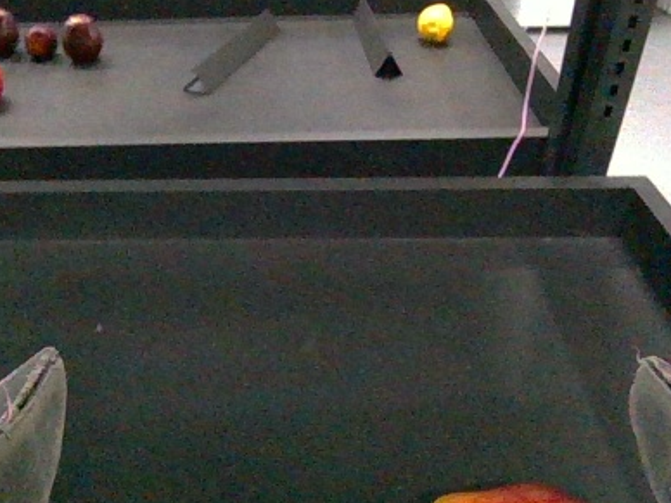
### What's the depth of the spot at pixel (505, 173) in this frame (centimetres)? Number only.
92.2

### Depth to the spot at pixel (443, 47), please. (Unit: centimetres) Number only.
138.7

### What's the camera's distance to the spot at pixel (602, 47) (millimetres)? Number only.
758

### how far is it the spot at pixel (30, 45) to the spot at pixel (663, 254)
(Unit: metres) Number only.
1.167

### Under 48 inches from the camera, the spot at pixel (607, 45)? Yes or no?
Yes.

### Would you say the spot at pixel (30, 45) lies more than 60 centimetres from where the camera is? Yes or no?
Yes.

